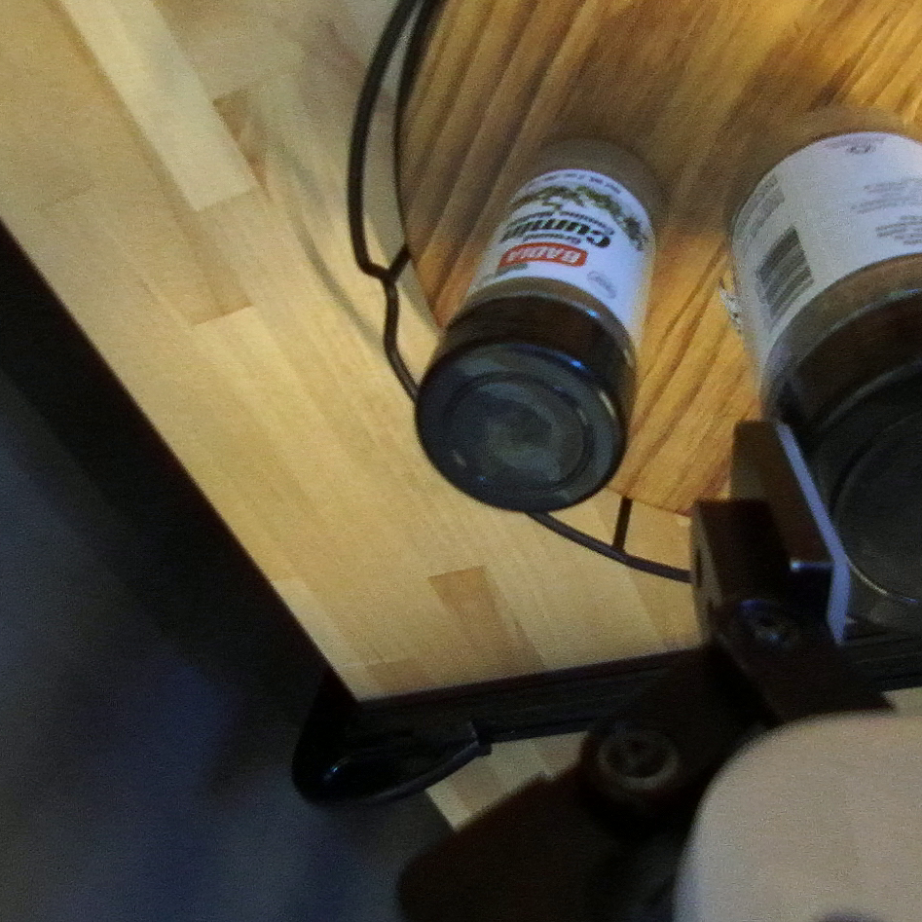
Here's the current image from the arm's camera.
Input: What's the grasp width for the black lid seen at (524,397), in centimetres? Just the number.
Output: 4.2
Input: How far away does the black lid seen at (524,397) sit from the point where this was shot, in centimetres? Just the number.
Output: 20.2
